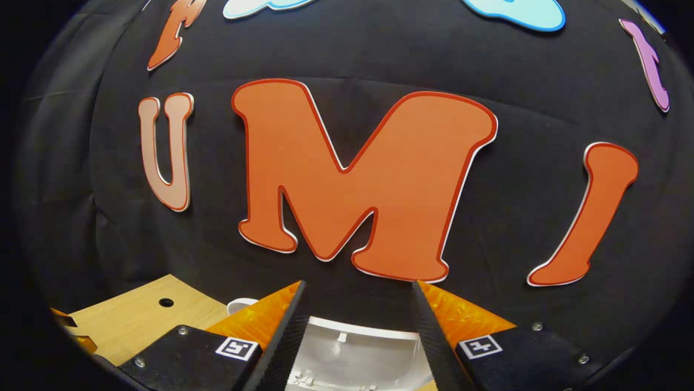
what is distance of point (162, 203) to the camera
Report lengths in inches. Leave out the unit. 17.4
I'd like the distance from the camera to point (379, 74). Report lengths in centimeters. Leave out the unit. 23.3
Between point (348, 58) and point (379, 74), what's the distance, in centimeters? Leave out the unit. 4.3
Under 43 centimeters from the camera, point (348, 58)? yes
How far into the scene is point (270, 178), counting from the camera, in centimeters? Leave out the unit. 31.1
